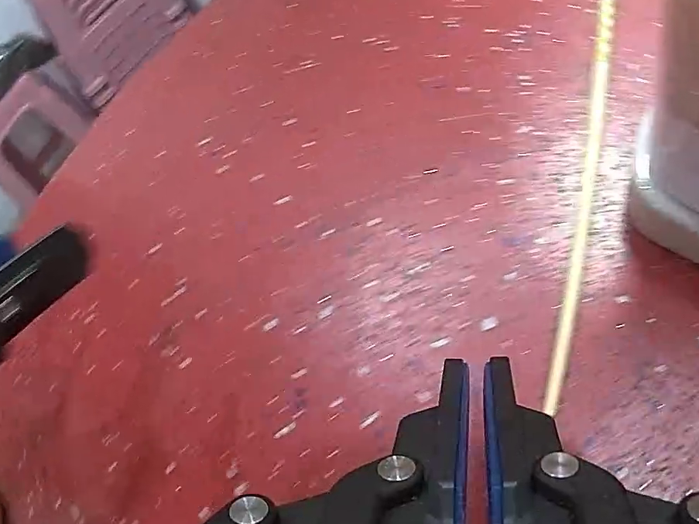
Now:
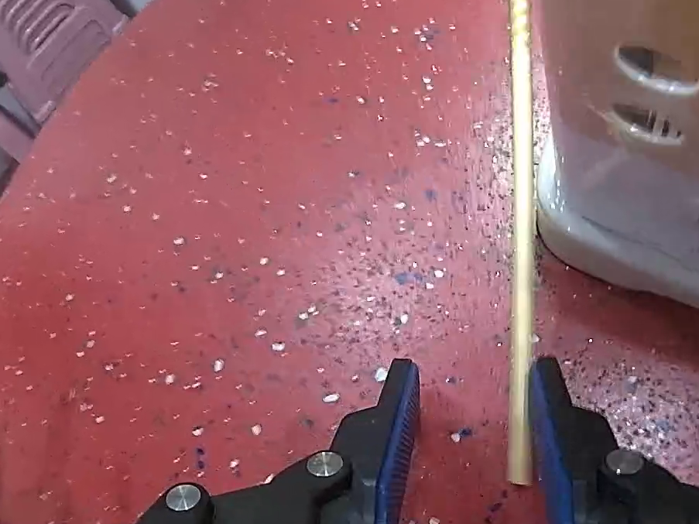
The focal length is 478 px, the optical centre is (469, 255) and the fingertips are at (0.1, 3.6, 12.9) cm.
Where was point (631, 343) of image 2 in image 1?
[696, 311]
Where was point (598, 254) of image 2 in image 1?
[678, 229]
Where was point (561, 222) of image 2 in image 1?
[650, 200]
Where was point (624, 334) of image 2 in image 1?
[691, 303]
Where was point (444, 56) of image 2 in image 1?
[535, 58]
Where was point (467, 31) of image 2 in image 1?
[555, 37]
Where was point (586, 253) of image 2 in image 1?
[666, 228]
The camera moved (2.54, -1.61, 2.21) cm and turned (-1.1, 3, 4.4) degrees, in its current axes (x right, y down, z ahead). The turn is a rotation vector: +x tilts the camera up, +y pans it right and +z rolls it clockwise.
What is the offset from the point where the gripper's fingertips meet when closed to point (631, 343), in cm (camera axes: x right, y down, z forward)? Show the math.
In image 1: (696, 311)
Lens distortion: large, but it mostly cancels out here
Without the rotation = (696, 311) rotated by (1.1, -3, -4.4) degrees = (669, 284)
Shift in y = 284 - 343 = -59 px
Pixels from centre = 284 - 255 = 29 px
Depth = (focal length * move down - pixels from centre * move ahead) / shift = (478 * (-1.61) - 29 * 2.21) / (-59) = (-769.58 - 64.09) / (-59) = -833.67 / (-59) = 14.1 cm
Right of the camera: about 5.0 cm
Down from the camera: about 2.7 cm
Offset = (right, down, depth) - fingertips = (5.0, 2.7, 14.1) - (0.1, 3.6, 12.9) = (4.9, -0.9, 1.2) cm
If I closed now, would that point be between the fingertips? maybe
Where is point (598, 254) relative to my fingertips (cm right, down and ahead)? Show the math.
In image 1: (678, 229)
Lens distortion: too large to triangulate
Depth: about 13.4 cm
Right of the camera = (x - centre x) * depth / focal length = (598 - 469) * 13.4 / 478 = 3.6 cm
Down from the camera = (y - centre y) * depth / focal length = (254 - 255) * 13.4 / 478 = 0.0 cm
Offset = (right, down, depth) - fingertips = (3.6, 0.0, 13.4) - (0.1, 3.6, 12.9) = (3.5, -3.6, 0.5) cm
If I closed now, would that point be between the fingertips? no
